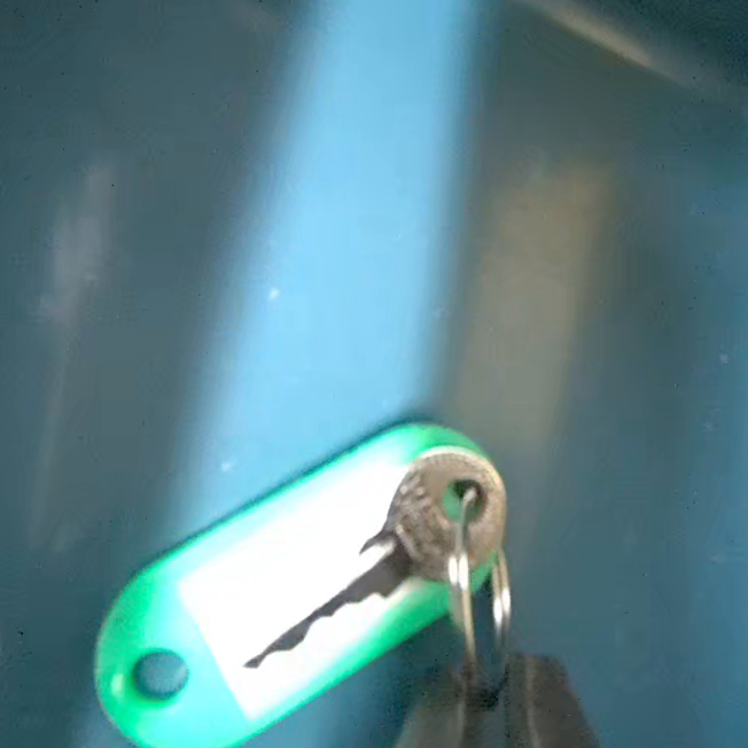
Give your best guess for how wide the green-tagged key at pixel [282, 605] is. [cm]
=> 2.3
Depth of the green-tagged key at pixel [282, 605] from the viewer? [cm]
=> 8.9
